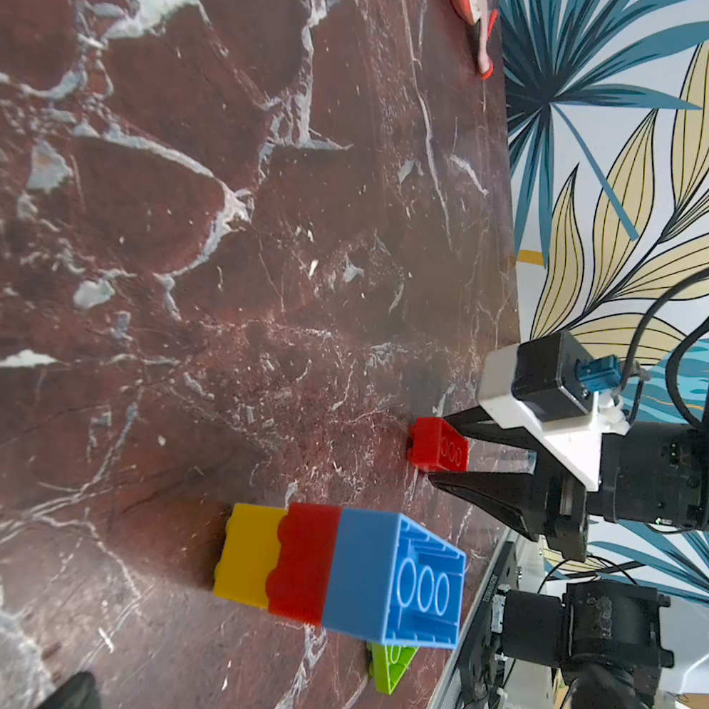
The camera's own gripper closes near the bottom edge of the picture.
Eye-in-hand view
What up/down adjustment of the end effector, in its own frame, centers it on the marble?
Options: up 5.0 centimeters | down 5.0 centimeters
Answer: up 5.0 centimeters
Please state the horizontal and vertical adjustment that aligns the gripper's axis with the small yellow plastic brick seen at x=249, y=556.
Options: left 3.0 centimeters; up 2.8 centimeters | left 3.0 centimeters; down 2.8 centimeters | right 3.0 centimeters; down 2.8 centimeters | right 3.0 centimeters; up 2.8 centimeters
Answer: left 3.0 centimeters; down 2.8 centimeters
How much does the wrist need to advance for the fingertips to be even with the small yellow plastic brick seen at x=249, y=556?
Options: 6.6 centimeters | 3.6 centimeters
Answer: 6.6 centimeters
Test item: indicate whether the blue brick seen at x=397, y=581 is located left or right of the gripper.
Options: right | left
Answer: right
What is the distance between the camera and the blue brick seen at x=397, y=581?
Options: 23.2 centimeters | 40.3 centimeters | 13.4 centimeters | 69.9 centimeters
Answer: 13.4 centimeters
